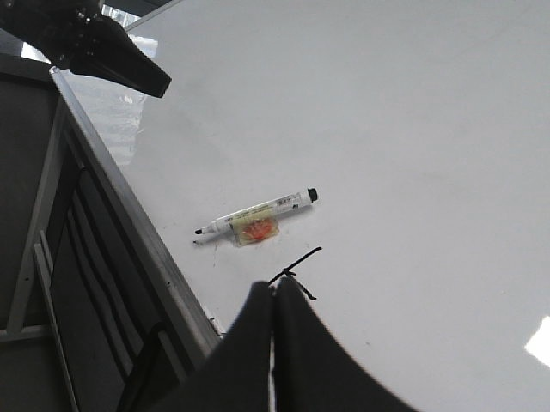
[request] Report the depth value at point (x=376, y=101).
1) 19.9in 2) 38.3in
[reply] 1)
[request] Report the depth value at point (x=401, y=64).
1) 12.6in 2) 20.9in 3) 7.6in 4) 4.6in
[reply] 2)
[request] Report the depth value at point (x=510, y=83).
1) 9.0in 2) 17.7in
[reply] 2)
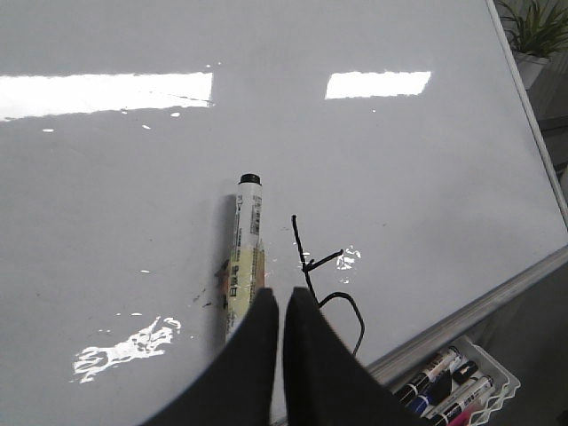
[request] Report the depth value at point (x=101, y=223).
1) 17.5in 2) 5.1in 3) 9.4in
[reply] 3)
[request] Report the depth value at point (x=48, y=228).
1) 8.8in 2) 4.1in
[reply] 1)
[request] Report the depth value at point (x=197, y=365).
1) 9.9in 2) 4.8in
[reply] 1)
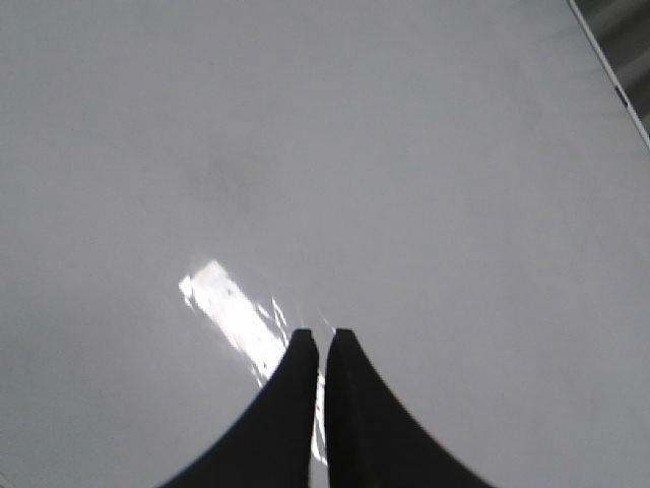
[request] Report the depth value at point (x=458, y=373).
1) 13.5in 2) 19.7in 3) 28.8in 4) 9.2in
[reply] 1)
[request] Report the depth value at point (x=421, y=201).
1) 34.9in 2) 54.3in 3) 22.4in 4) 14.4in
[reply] 4)
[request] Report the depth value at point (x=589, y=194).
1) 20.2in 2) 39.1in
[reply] 1)
